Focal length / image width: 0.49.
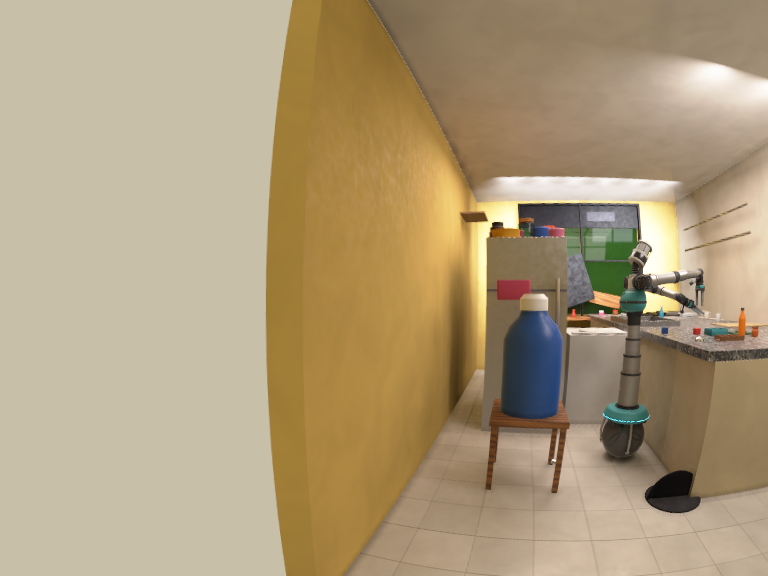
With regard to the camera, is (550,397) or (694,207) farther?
(694,207)

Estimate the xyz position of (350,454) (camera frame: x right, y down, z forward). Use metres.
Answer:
(-0.133, 0.663, 1.396)

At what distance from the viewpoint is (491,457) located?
80.59 inches

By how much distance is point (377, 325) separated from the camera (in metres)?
1.68

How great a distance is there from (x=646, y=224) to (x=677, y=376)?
3.99m

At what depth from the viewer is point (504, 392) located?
2164 mm

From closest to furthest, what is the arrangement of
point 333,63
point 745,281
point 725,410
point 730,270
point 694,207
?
point 333,63, point 725,410, point 745,281, point 730,270, point 694,207

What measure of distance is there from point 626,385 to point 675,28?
7.665 ft

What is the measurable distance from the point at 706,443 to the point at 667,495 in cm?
38.4

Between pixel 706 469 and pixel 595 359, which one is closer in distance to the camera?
pixel 706 469

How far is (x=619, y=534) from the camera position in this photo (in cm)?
135.2

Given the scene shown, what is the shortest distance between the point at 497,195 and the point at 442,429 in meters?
3.65

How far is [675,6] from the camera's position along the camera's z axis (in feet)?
3.70

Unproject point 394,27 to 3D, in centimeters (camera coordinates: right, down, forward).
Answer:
(5.9, -145.6, 175.6)

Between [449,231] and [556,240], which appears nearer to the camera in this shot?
[556,240]

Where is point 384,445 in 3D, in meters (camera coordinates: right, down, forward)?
(0.002, 0.787, 1.769)

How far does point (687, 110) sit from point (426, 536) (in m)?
3.53

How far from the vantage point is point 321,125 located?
1177mm

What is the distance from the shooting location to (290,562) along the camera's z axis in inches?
44.12

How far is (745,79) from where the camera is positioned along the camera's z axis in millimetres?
1439

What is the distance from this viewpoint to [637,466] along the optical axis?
6.653 ft

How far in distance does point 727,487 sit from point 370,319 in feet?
7.84

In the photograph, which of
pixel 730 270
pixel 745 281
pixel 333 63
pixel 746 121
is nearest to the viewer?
pixel 333 63
